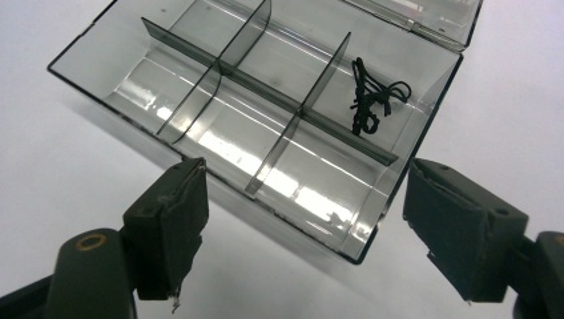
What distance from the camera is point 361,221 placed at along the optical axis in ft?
0.550

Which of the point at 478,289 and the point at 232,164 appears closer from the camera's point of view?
the point at 478,289

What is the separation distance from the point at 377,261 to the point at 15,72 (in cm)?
26.6

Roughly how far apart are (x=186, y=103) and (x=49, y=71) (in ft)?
0.231

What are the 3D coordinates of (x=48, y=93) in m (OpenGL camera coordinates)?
(-0.157, 0.044, -0.193)

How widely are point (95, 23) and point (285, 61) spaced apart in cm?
11.5

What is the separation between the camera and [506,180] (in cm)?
17.5

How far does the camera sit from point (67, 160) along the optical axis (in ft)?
0.591

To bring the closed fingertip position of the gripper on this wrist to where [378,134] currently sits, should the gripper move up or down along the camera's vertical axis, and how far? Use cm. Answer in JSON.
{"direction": "up", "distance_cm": 2.2}

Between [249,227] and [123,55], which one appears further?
[123,55]

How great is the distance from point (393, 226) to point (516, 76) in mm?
139

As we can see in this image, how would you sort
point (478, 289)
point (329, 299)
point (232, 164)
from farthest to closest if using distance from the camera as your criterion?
point (232, 164) → point (329, 299) → point (478, 289)

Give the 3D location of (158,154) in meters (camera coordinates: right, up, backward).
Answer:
(-0.077, 0.003, -0.181)

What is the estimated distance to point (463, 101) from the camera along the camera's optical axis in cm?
19.1

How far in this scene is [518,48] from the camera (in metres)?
0.203

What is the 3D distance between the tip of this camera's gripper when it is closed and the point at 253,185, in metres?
0.064

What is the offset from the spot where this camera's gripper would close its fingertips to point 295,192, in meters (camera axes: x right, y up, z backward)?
(0.000, -0.013, -0.060)

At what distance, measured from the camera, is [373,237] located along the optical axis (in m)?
0.125

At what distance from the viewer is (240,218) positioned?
169mm

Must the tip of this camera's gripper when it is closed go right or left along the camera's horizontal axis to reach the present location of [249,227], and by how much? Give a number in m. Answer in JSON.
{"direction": "left", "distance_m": 0.027}

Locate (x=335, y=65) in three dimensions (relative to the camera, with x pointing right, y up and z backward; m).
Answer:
(0.036, 0.061, -0.190)

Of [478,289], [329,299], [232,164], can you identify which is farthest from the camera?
[232,164]

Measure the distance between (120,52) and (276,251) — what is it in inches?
6.48

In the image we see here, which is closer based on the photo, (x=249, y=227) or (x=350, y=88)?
(x=249, y=227)

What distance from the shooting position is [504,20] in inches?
8.29

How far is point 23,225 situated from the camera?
0.554ft

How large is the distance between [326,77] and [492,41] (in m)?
0.128
